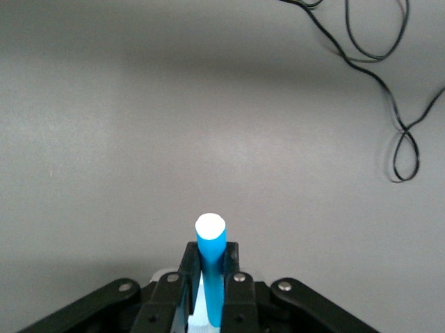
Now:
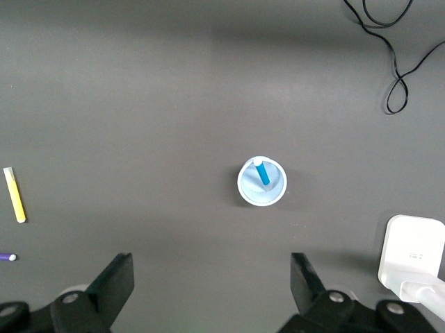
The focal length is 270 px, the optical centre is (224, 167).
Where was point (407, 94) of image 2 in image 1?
[417, 153]
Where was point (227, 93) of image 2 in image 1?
[144, 150]
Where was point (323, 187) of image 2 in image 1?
hidden
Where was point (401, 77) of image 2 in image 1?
[407, 129]
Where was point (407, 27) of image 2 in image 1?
[403, 63]
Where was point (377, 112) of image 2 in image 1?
[380, 179]
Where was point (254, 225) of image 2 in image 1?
out of view
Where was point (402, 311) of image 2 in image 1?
on the gripper
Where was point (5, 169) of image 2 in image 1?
out of view
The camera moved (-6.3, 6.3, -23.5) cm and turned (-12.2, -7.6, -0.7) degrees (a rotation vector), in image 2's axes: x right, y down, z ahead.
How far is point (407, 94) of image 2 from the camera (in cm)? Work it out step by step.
Match in image 1: (417, 153)
Lens distortion: small
Without the rotation = (417, 153) rotated by (12.2, 7.6, 0.7) degrees = (487, 91)
Shift in x = 487 - 407 = 80 px
Pixels from centre = 487 - 224 = 263 px
Depth = (focal length · move right - pixels from centre · move ahead) / shift = (270 · (-6.3) - 263 · (-23.5)) / 80 = (-1701 - (-6180.5)) / 80 = 4479.5 / 80 = 56.0 cm
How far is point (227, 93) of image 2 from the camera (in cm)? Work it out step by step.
Match in image 1: (144, 150)
Lens distortion: small
Without the rotation = (144, 150) rotated by (12.2, 7.6, 0.7) degrees = (180, 91)
Shift in x = 180 - 227 = -47 px
Pixels from centre = 180 - 224 = -44 px
Depth = (focal length · move right - pixels from centre · move ahead) / shift = (270 · (-6.3) - (-44) · (-23.5)) / (-47) = (-1701 - 1034) / (-47) = -2735 / (-47) = 58.2 cm
